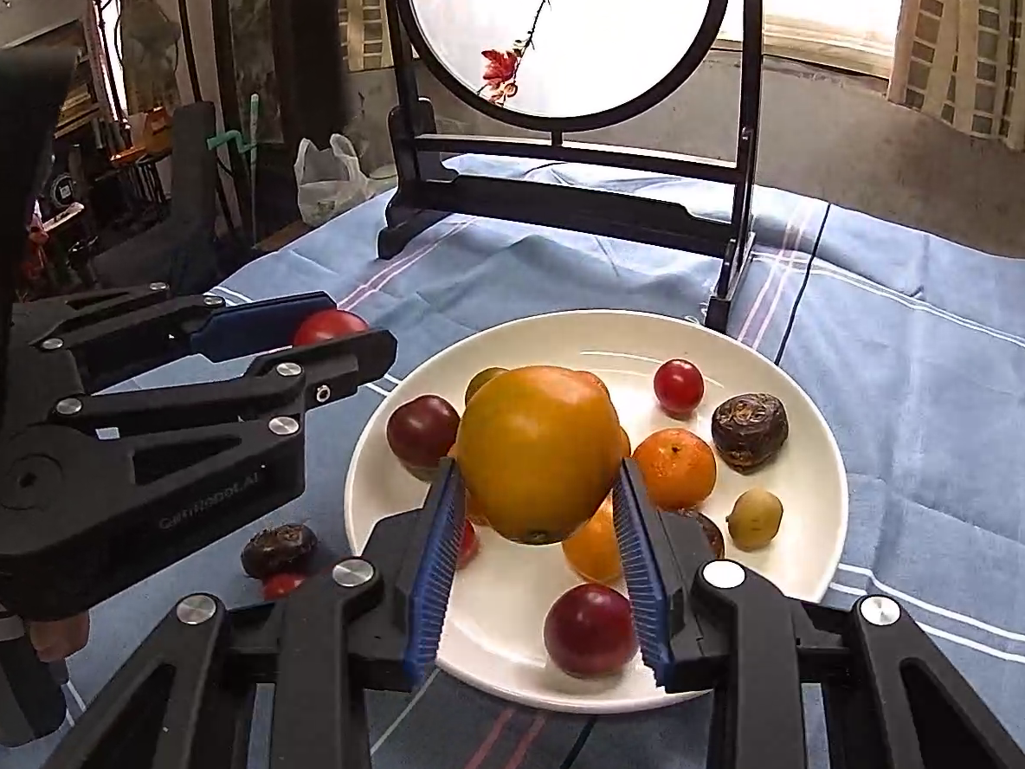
Sweeping the cherry tomato located at (678, 388) farther from the red tomato located at (322, 325): fingers go on which side of the cherry tomato located at (678, 388), left or right, in the camera view?
Answer: left
To stop the dark wrinkled fruit located at (751, 423) from being pushed sideways into the red tomato located at (322, 325), which side of the dark wrinkled fruit located at (751, 423) should a stopper go on, left or right, as the camera sees it?
Answer: left
If the arm drove the camera straight at either of the dark wrinkled fruit located at (751, 423) or the red tomato located at (322, 325) at the same speed, which would leave less time to stop before impact?
Answer: the red tomato
To get the large orange-yellow fruit located at (538, 446) sliding away from the dark wrinkled fruit located at (751, 423), which side of it do I hit, right or left, camera view?
Answer: right
Suppose the cherry tomato located at (678, 388) gets bumped rightward in the photo. Does that move it toward the centre?
Answer: no
